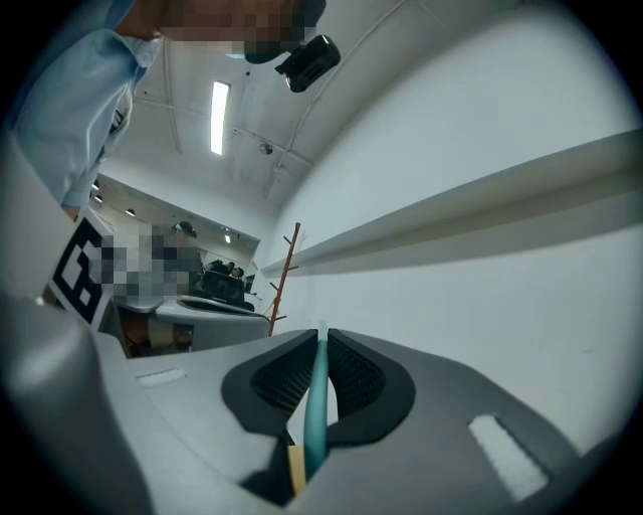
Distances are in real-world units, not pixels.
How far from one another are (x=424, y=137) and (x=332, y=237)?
0.63 m

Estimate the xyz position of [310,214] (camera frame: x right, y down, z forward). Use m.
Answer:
(-0.106, -0.347, 1.264)

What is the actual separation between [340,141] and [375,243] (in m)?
1.32

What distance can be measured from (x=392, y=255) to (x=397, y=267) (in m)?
0.06

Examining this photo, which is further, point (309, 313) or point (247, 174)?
point (247, 174)

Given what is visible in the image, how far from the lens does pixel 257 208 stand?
328.9 centimetres

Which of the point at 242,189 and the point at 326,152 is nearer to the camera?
the point at 326,152

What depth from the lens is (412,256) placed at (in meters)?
0.53

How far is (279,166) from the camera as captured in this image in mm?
2235

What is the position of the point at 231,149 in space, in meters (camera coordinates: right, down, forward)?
(-1.732, -2.003, 2.260)

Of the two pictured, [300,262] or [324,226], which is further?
[300,262]

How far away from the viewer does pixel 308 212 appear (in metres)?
1.33

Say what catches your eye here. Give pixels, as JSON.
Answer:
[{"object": "straw", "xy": [314, 402]}]

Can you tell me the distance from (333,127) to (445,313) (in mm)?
2155

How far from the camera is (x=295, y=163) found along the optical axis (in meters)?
2.23

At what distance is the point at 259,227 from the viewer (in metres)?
3.25

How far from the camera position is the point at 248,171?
2.77 m

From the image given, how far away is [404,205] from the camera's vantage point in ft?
1.48
